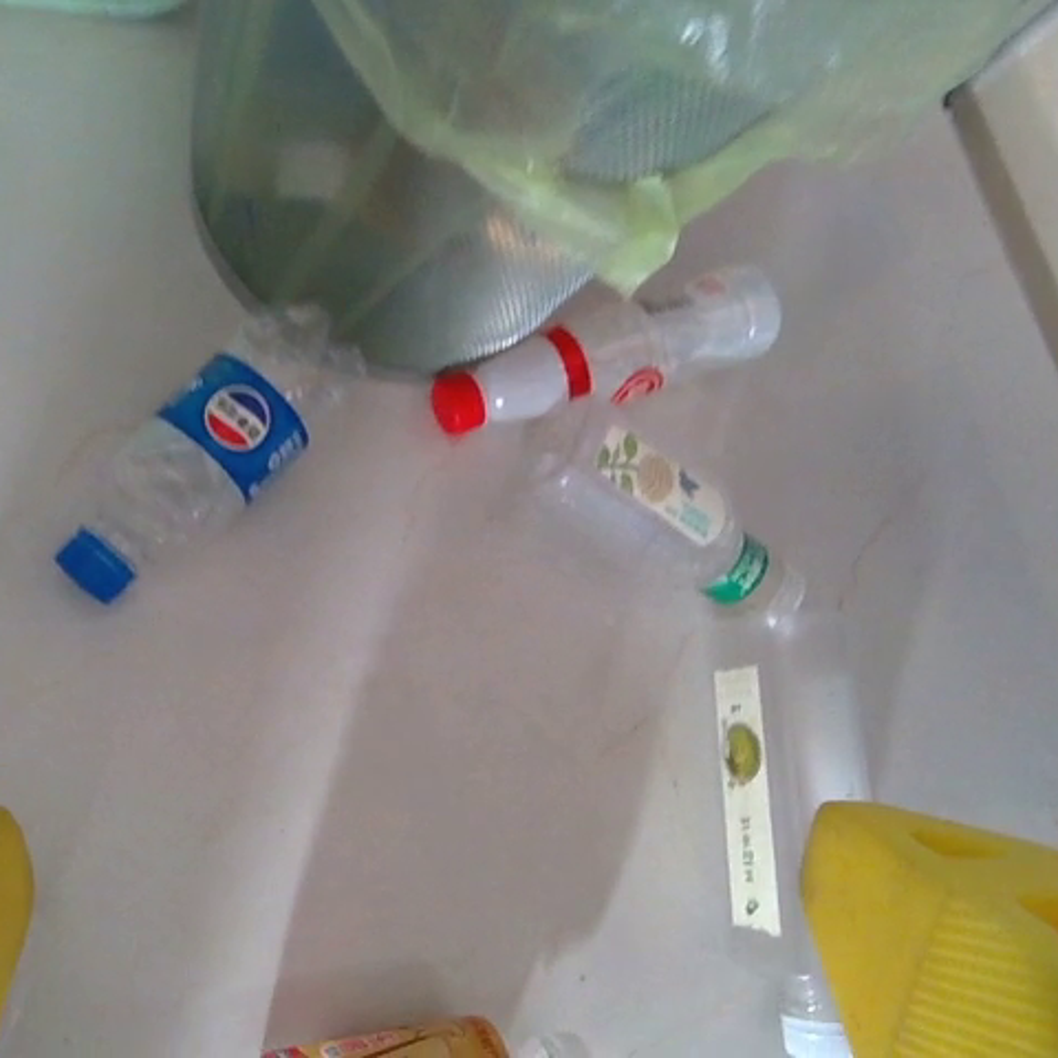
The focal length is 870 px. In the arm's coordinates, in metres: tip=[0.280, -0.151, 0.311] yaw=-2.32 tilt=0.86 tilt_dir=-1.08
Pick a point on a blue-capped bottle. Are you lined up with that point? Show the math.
Blue-capped bottle: at (234, 428)
Going straight down, the gripper lands at: (162, 850)
Offset right in the image ~ 0.010 m
Offset up in the image ~ 0.164 m
Image right, in the arm's axes = (cos(yaw), sin(yaw)) = (cos(-2.32), sin(-2.32)) = (-0.681, -0.732)
Image up, in the arm's axes = (-sin(yaw), cos(yaw)) = (0.732, -0.681)
Move = offset right * image right + offset up * image up = 0.010 * (-0.681, -0.732) + 0.164 * (0.732, -0.681) = (0.113, -0.119) m
New position = tip + move = (0.280, -0.151) + (0.113, -0.119) = (0.393, -0.270) m
Distance to move = sqrt(0.113**2 + (-0.119)**2) = 0.164 m
Lined up (within 0.02 m)? 0.164 >= 0.02, so no
